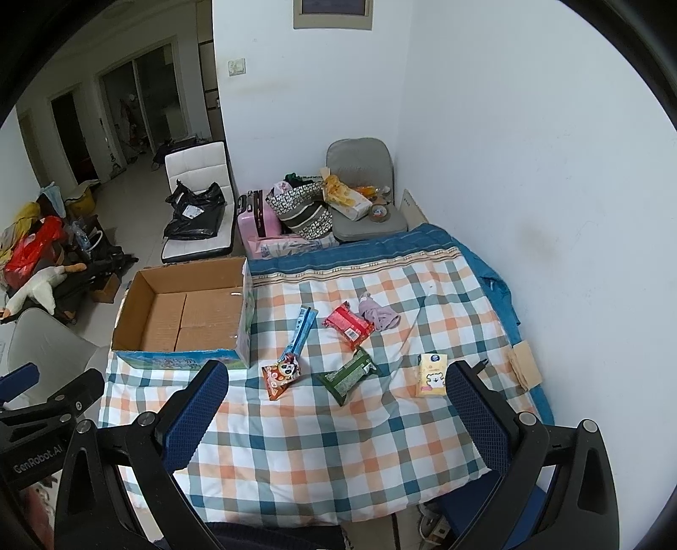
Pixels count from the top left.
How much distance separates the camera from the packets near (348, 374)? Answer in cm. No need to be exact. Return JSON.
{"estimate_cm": 51}
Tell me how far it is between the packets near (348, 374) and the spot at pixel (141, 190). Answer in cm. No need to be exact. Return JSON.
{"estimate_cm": 358}
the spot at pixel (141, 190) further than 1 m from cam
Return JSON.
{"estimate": true}
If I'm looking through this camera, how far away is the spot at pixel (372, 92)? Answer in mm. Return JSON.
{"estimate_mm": 1075}
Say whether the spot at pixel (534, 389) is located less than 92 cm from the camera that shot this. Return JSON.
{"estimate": true}
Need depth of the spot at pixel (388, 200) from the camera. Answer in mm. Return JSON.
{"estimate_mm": 1496}
